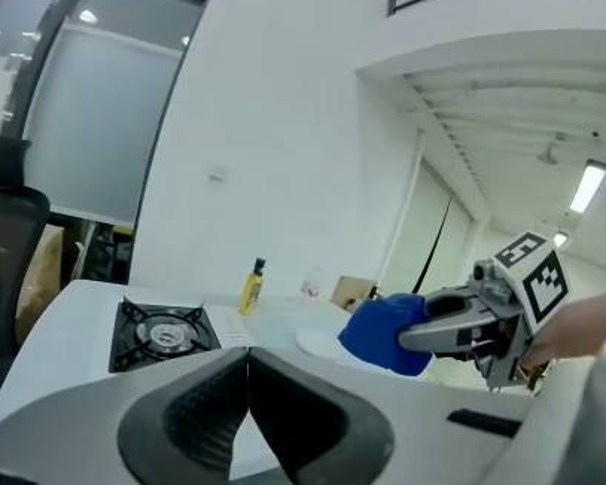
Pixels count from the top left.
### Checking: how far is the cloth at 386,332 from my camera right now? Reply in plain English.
About 0.24 m.

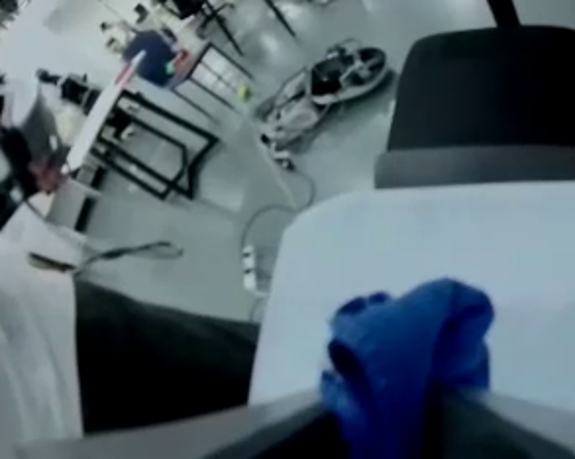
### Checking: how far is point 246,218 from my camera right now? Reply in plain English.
About 1.56 m.

